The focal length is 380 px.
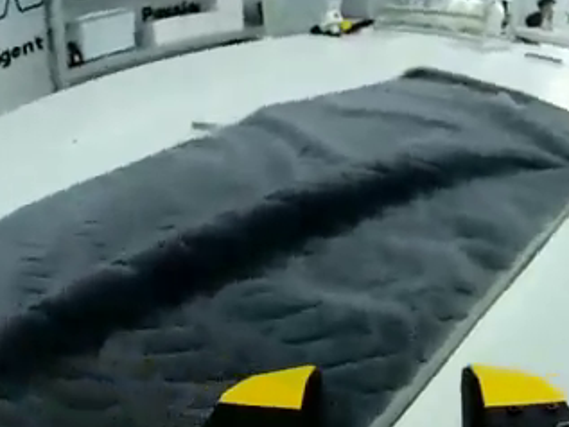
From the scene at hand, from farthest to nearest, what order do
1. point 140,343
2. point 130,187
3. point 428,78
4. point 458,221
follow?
point 428,78, point 130,187, point 458,221, point 140,343

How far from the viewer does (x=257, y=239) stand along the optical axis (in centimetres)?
19.6

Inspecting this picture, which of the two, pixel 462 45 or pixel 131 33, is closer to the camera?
pixel 462 45

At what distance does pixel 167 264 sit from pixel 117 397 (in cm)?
7.1

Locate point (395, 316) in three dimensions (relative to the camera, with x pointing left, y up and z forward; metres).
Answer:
(-0.044, -0.043, 0.147)

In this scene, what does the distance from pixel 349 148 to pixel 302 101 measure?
6.25 inches

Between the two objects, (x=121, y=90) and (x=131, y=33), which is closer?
(x=121, y=90)

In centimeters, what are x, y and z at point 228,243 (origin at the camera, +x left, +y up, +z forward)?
(2.9, -1.5, 19.2)

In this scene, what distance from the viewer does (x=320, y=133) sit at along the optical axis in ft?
1.084

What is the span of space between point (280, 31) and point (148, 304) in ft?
7.696

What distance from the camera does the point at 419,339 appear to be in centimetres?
13.5

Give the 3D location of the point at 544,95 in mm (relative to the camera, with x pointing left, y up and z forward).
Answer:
(-397, 189, 473)

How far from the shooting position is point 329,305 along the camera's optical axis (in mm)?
158

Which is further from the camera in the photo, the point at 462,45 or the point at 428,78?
the point at 462,45

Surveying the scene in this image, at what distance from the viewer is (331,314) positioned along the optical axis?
15.3cm

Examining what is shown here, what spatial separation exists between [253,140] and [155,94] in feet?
1.155

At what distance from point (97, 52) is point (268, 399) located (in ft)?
7.840

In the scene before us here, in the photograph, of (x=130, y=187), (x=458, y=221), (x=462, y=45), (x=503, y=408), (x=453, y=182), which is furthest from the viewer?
(x=462, y=45)

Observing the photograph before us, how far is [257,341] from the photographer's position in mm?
145

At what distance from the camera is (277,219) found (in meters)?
0.204

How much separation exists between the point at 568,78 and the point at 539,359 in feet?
2.622

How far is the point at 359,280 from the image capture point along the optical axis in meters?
0.169

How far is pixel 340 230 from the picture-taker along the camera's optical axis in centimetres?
20.3
